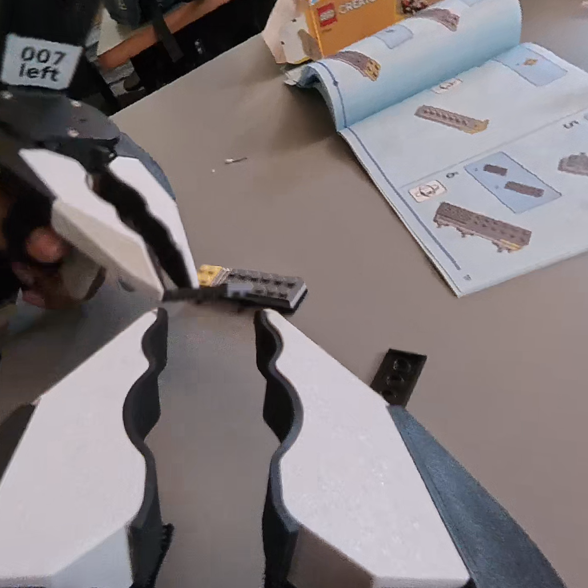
> Say the depth of the open instruction booklet at (529, 140). Answer in centimetres.
about 29.2 cm
> In the actual world, the open instruction booklet at (529, 140) is how far from the grey table at (499, 401)? Answer in centimetres.
about 17.0 cm
> what is distance of the grey table at (499, 401) to the camera
Answer in centimetres.
about 18.2 cm
> Work out how far the point at (244, 375) is from the camera's viewpoint. Answer in centimetres.
about 22.4 cm
> distance the point at (5, 137) and the point at (456, 31)
Answer in centimetres.
about 29.2 cm
